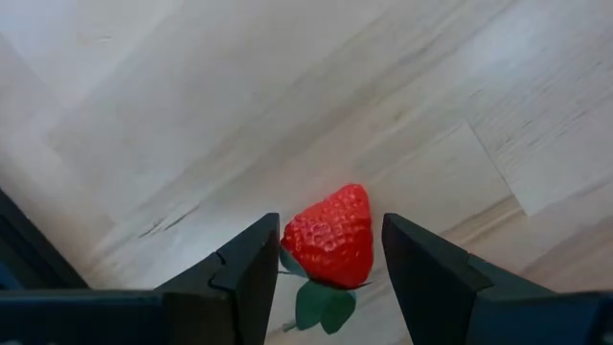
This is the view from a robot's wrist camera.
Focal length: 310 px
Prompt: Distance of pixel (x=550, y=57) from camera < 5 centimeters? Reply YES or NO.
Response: NO

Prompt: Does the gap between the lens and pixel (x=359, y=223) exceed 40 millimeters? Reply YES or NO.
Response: YES

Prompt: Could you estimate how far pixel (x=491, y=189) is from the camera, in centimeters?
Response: about 11.4 centimeters

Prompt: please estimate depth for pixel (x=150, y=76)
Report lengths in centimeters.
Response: about 11.5 centimeters

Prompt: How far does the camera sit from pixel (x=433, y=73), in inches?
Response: about 4.2 inches

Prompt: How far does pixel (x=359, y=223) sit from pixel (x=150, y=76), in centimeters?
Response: about 9.3 centimeters

